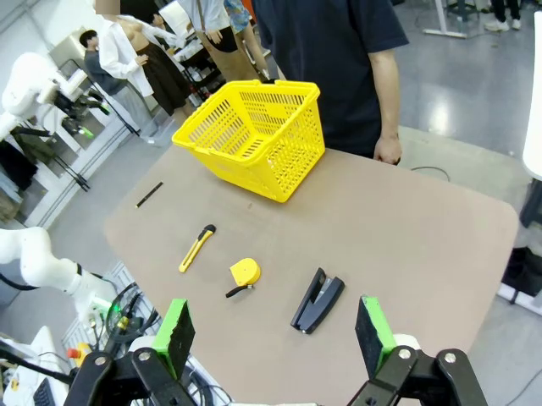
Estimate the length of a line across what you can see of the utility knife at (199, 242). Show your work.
Actual size ~ 14.6 cm
Endpoints: (179, 270), (213, 225)
Size in the image = sqrt((213 - 179)**2 + (270 - 225)**2) = 56 px
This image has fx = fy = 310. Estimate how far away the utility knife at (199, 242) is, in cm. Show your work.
Depth = focal length * actual size / size in the image = 310 * 14.6 / 56 = 80.8 cm
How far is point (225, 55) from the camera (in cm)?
200.4
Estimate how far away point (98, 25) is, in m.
3.236
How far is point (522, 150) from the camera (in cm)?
147.7
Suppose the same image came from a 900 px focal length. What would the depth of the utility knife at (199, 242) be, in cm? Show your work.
Depth = focal length * actual size / size in the image = 900 * 14.6 / 56 = 234.6 cm
